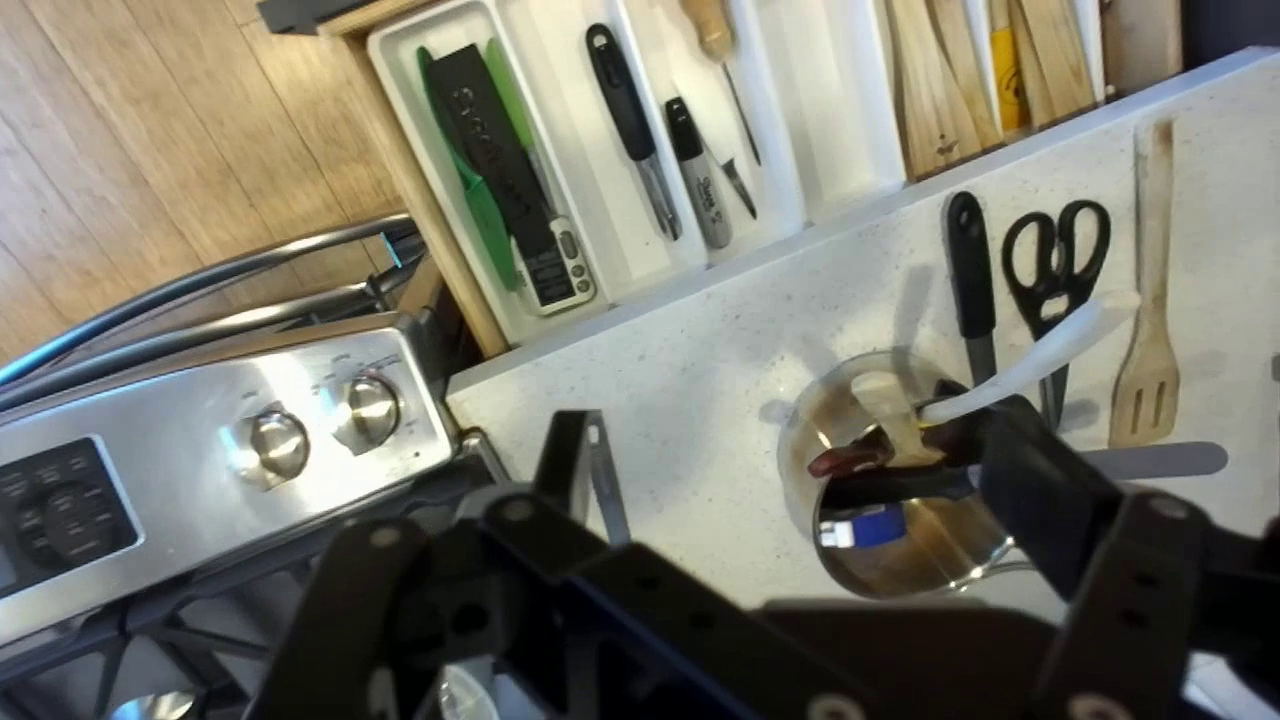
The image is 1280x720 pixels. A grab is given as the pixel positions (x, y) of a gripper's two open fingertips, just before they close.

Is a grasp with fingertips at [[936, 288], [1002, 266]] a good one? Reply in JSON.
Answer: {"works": true}

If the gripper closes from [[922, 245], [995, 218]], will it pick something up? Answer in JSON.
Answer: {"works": true}

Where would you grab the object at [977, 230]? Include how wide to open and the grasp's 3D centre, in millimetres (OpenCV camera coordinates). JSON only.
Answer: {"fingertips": [[936, 281], [1001, 255]], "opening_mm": 54, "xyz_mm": [248, -72, 564]}

